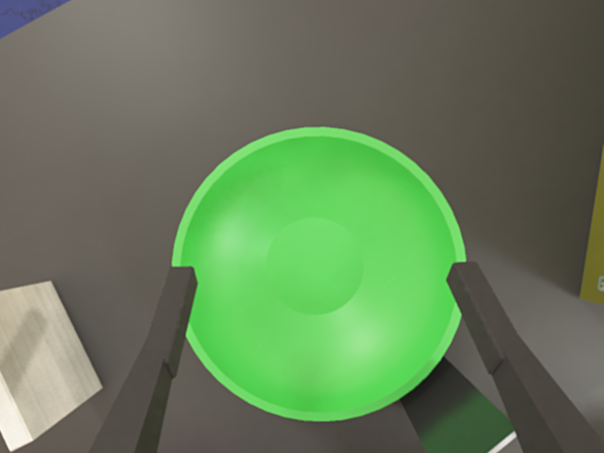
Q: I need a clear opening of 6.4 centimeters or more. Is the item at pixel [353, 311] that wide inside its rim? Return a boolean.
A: true
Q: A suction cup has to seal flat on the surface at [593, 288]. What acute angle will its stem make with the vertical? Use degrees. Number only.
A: 90
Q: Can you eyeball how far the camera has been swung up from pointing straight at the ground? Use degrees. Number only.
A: 2
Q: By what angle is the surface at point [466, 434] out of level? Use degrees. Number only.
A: 90
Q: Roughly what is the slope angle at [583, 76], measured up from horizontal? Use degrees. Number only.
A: 0
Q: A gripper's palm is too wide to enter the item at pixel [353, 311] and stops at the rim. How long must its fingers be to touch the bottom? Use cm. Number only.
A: 3.0
